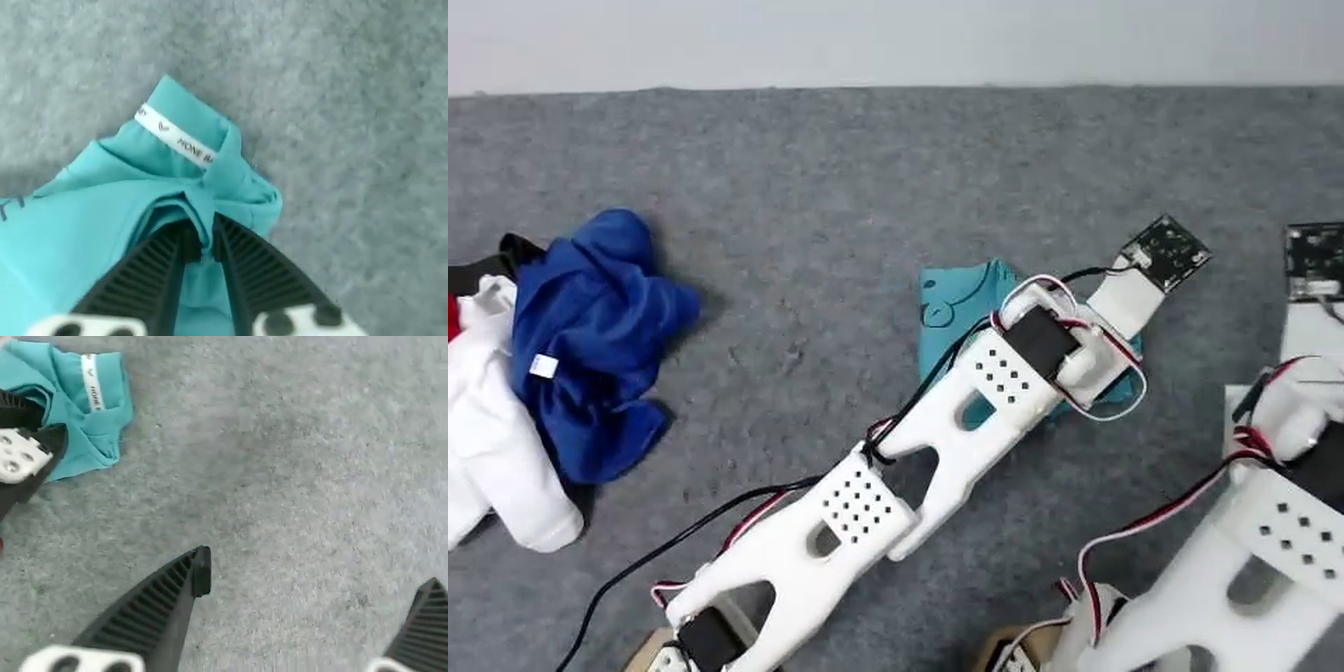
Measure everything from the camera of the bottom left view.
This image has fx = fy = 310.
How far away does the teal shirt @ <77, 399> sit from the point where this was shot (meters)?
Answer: Approximately 0.239 meters.
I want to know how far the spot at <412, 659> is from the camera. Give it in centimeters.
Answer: Approximately 7.7 centimeters.
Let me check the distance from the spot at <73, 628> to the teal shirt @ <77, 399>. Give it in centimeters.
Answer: Approximately 17.5 centimeters.
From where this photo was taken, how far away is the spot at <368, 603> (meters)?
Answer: Approximately 0.325 meters.
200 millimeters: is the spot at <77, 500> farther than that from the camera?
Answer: Yes.
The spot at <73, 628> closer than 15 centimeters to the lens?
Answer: No.
